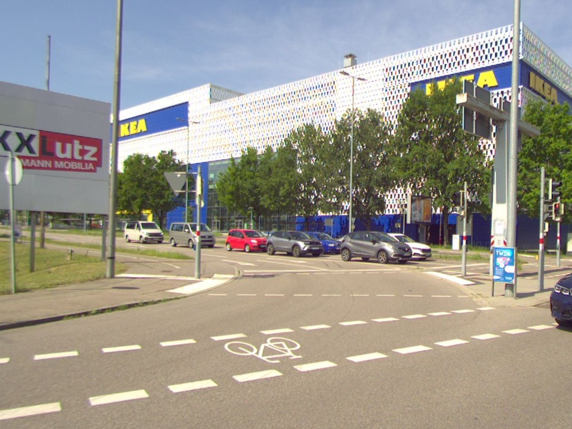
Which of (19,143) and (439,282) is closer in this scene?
(439,282)

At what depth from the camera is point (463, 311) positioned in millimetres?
9481

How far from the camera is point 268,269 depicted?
20560 mm

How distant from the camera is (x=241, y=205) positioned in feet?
260

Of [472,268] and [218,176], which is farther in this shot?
[218,176]

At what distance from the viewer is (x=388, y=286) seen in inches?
561

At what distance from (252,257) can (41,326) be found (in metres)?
21.2

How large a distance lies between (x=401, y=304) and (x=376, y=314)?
167 cm

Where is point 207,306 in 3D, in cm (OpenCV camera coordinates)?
(-159, 183, 1065)

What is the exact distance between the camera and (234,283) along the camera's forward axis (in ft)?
49.8

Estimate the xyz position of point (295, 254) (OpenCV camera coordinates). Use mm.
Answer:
(627, 2316, 30101)

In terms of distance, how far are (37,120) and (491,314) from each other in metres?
16.9

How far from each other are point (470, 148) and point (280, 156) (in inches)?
1051

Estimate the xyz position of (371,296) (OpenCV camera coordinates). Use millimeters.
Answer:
(2100, 1930, 12056)

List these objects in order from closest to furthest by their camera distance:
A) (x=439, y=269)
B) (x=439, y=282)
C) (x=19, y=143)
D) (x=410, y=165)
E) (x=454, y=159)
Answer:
(x=439, y=282)
(x=19, y=143)
(x=439, y=269)
(x=454, y=159)
(x=410, y=165)

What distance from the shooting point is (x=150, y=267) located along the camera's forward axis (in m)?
18.7

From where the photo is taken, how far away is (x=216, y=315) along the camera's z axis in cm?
920

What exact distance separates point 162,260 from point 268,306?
13092mm

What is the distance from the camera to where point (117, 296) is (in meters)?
11.4

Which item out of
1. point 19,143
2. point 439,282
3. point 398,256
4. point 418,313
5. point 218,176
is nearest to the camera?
point 418,313

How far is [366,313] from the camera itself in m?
9.41

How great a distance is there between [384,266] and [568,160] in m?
32.9

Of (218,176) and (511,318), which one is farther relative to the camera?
(218,176)
